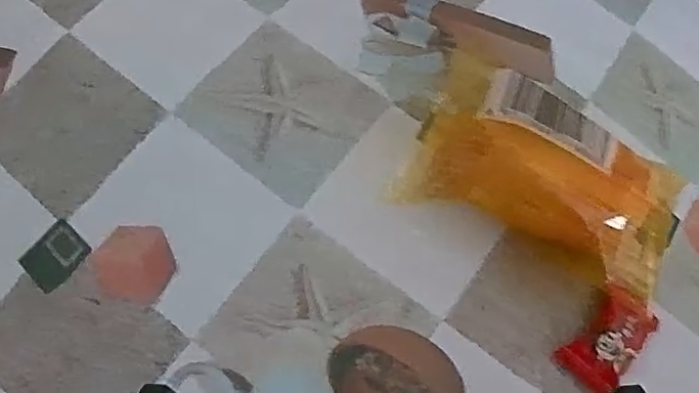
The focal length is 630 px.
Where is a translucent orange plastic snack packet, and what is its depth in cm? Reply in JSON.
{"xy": [513, 149], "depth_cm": 20.4}
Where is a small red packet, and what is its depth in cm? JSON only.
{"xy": [598, 357], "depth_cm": 21.9}
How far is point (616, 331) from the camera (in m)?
0.220
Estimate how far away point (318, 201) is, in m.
0.233
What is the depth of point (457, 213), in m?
0.242
